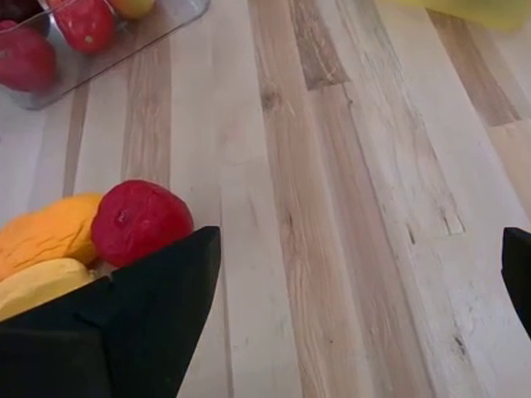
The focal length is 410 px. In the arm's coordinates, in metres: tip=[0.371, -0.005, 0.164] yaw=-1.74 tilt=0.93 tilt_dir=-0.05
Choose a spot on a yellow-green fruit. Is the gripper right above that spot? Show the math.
Yellow-green fruit: pixel (42, 283)
Spot straight below the gripper: (384, 349)
Offset right in the image: about -0.219 m
Offset up in the image: about 0.038 m
Image right, in the arm's axes = (cos(yaw), sin(yaw)) = (cos(-1.74), sin(-1.74)) = (-0.168, -0.986)
Image up, in the arm's axes = (-sin(yaw), cos(yaw)) = (0.986, -0.168)
Move = offset right * image right + offset up * image up = -0.219 * (-0.168, -0.986) + 0.038 * (0.986, -0.168) = (0.074, 0.210) m
Goal = tip + move = (0.371, -0.005) + (0.074, 0.210) = (0.445, 0.205) m
Distance to move = sqrt(0.074^2 + 0.210^2) = 0.223 m
Lined up (within 0.02 m)? 0.223 >= 0.02, so no
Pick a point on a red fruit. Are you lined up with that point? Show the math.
Red fruit: pixel (142, 220)
Spot straight below the gripper: (384, 349)
Offset right in the image: about -0.154 m
Offset up in the image: about 0.075 m
Image right, in the arm's axes = (cos(yaw), sin(yaw)) = (cos(-1.74), sin(-1.74)) = (-0.168, -0.986)
Image up, in the arm's axes = (-sin(yaw), cos(yaw)) = (0.986, -0.168)
Move = offset right * image right + offset up * image up = -0.154 * (-0.168, -0.986) + 0.075 * (0.986, -0.168) = (0.100, 0.139) m
Goal = tip + move = (0.371, -0.005) + (0.100, 0.139) = (0.471, 0.134) m
Distance to move = sqrt(0.100^2 + 0.139^2) = 0.171 m
Lined up (within 0.02 m)? 0.171 >= 0.02, so no
